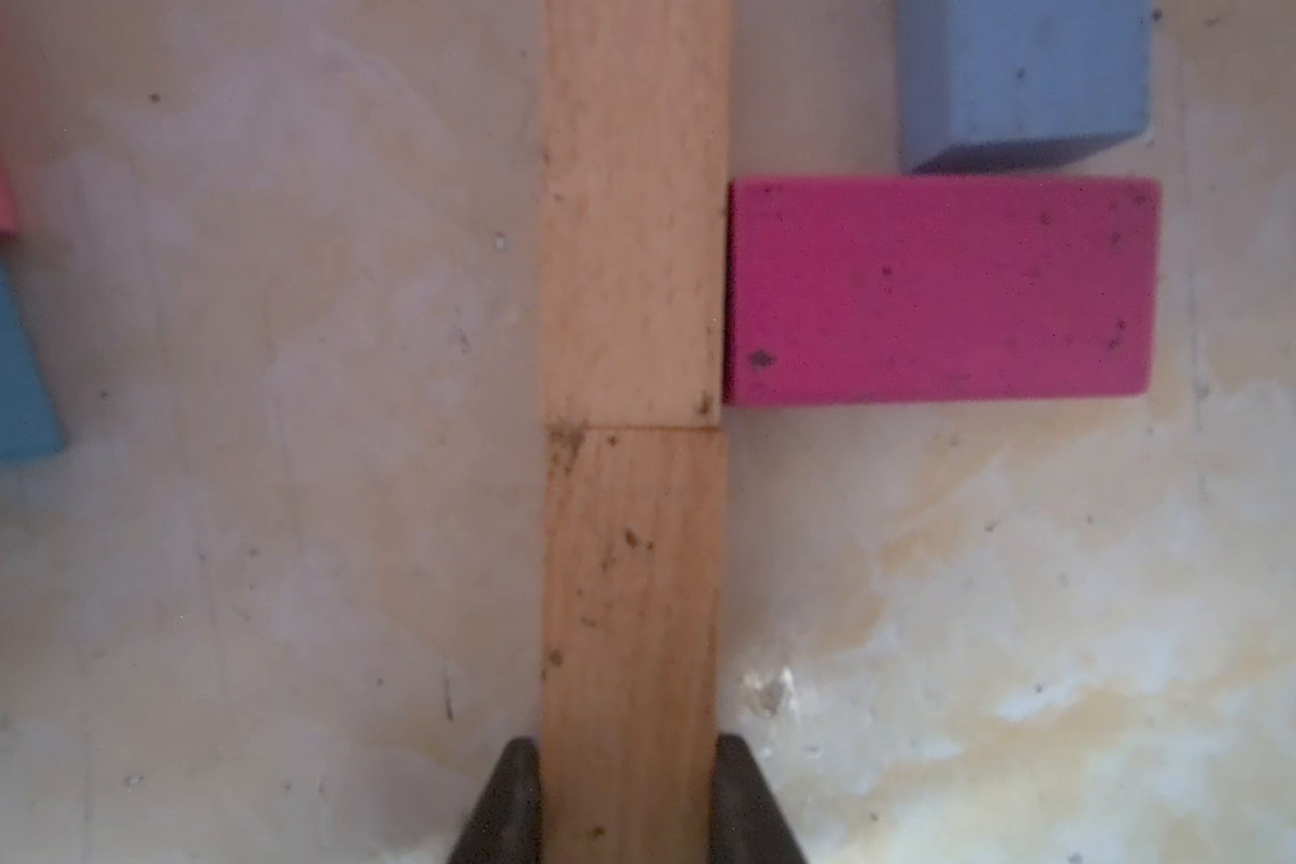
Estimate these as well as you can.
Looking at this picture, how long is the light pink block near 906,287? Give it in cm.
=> It's 6.1 cm long.
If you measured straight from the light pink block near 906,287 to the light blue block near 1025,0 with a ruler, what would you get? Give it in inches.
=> 1.5 in
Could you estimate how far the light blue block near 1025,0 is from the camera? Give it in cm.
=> Close to 8.0 cm.
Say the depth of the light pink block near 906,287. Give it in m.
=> Close to 0.082 m.
